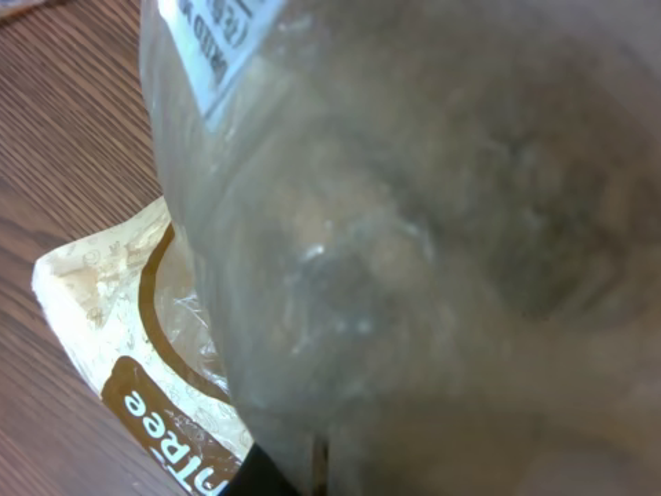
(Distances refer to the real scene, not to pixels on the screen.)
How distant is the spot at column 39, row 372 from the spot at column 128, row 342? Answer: 6.8 cm or so.
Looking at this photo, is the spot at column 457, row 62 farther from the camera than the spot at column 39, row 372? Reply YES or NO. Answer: NO
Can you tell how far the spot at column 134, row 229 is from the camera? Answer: Its depth is about 18.8 cm.
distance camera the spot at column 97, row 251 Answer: It's roughly 19.5 cm from the lens.
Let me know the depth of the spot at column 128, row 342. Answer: Its depth is about 19.1 cm.
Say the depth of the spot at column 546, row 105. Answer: I'd estimate 11.7 cm.
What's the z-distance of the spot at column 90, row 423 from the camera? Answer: About 21.8 cm from the camera.
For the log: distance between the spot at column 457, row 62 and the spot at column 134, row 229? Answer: Just about 14.1 cm.
